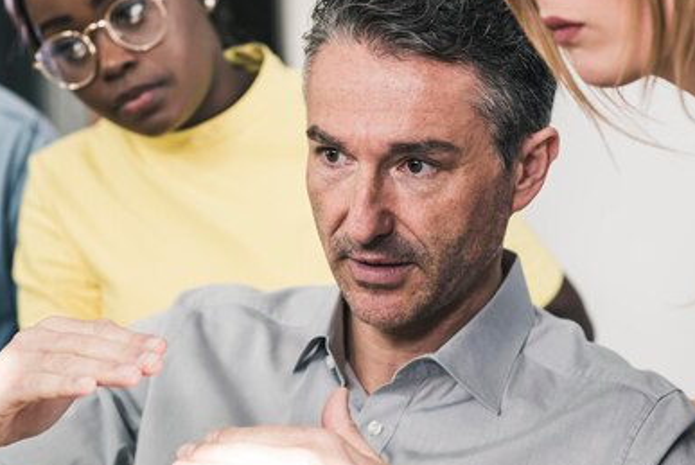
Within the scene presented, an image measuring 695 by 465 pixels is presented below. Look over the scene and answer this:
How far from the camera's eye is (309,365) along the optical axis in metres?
1.01

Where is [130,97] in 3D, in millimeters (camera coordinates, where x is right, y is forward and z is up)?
(-166, 1160, 103)

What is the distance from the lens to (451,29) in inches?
35.7

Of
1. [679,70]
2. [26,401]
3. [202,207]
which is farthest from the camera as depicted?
[202,207]

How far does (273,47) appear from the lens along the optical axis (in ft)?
3.96

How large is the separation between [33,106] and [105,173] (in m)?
0.20

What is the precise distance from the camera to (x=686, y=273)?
0.97 meters

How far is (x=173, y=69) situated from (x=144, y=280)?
0.54 ft

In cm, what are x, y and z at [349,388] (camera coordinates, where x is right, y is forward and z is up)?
(0, 99, -10)

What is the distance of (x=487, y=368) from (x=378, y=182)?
0.14m

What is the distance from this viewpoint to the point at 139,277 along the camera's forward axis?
3.83ft

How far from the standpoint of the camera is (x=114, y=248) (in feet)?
3.88

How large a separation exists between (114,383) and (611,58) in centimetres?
32

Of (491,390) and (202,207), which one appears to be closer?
(491,390)

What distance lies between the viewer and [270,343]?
1.03 meters

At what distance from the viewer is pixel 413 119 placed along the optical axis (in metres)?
0.91

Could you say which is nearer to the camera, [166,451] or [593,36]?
[593,36]

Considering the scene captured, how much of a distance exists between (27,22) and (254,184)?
0.25 meters

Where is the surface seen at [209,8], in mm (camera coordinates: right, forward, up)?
(-110, 1209, 179)

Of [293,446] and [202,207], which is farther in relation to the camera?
[202,207]

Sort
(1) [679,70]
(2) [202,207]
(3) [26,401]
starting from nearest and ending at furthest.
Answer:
(1) [679,70] → (3) [26,401] → (2) [202,207]

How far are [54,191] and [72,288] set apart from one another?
0.10 meters

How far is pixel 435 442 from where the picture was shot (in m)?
0.95
